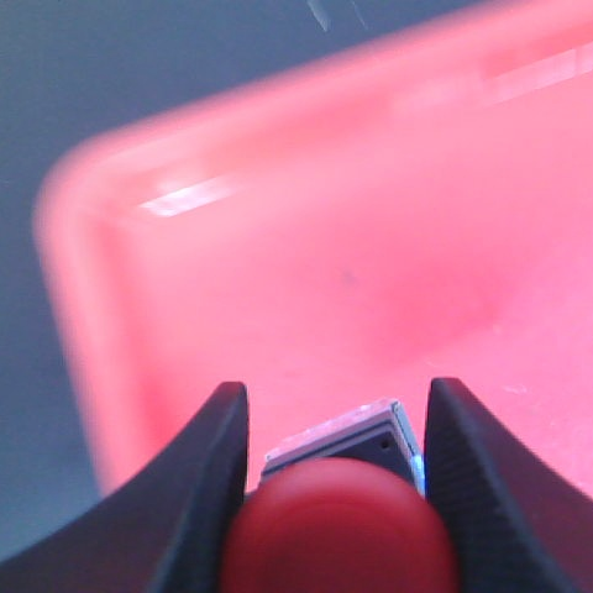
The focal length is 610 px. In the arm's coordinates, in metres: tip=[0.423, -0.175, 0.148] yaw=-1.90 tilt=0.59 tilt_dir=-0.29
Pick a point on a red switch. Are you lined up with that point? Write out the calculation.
Red switch: pixel (344, 535)
Spot straight below the gripper: (343, 419)
Offset right in the picture: about 0.000 m
Offset up in the picture: about -0.014 m
Picture right, in the arm's axes = (cos(yaw), sin(yaw)) = (cos(-1.90), sin(-1.90)) = (-0.323, -0.946)
Picture up, in the arm's axes = (-sin(yaw), cos(yaw)) = (0.946, -0.323)
Move = offset right * picture right + offset up * picture up = 0.000 * (-0.323, -0.946) + (-0.014) * (0.946, -0.323) = (-0.013, 0.005) m
Target = tip + move = (0.423, -0.175) + (-0.013, 0.005) = (0.410, -0.170) m
Distance to move = sqrt((-0.013)^2 + 0.005^2) = 0.014 m
Lined up (within 0.02 m)? 0.014 < 0.02, so yes
